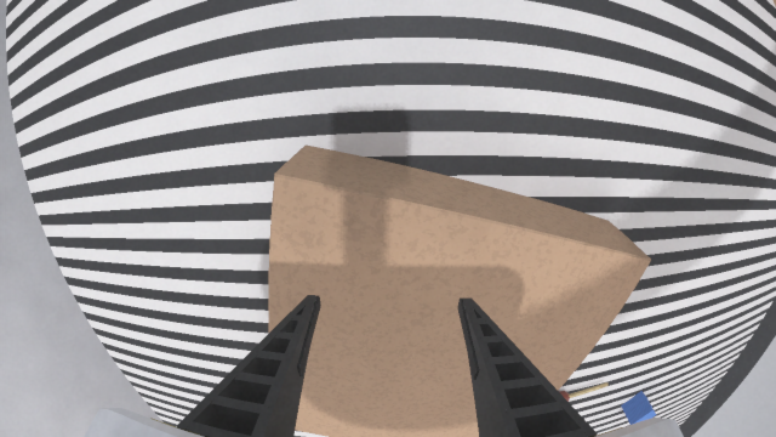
[request] tool tip to the box at pixel (412,281), distance please
[reply] approximately 18 mm
[request] how much do i slide the jaws over and up or down so they're lined up on the block at pixel (638,408)
[reply] right: 279 mm; down: 224 mm
[request] Is the closest approach of the TCP's axis to the spot at pixel (578,193) within 50 mm?
[reply] nope
